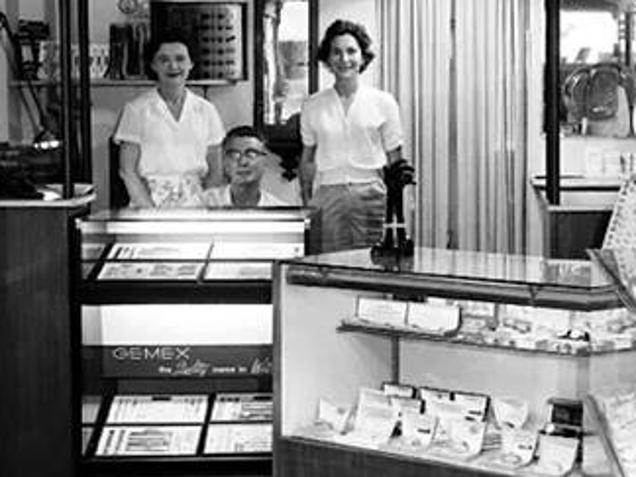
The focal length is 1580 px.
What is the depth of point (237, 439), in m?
5.684
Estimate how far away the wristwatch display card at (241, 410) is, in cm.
578.5
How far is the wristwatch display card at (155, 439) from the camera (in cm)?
569.5
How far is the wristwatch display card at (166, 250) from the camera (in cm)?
576.6
